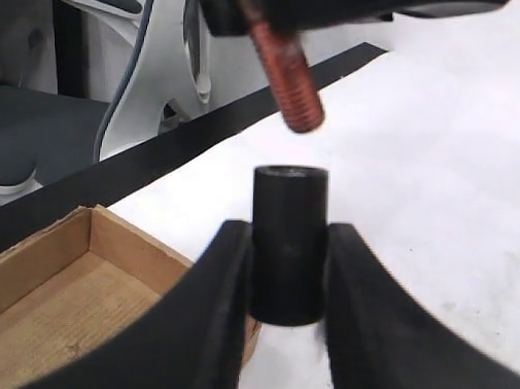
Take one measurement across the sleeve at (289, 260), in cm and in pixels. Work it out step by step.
Actual span ≈ 3.4 cm
Opposite edges: (288, 325), (291, 166)
Span in pixels = √((291 − 288)² + (325 − 166)²) = 159 px
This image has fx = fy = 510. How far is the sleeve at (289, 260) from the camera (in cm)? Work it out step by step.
Distance = focal length × actual span ÷ span in pixels = 510 × 3.4 ÷ 159 = 10.9 cm
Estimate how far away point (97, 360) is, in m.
0.064
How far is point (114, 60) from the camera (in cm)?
122.8
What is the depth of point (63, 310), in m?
0.336
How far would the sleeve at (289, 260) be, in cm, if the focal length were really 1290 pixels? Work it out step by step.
Distance = focal length × actual span ÷ span in pixels = 1290 × 3.4 ÷ 159 = 27.6 cm
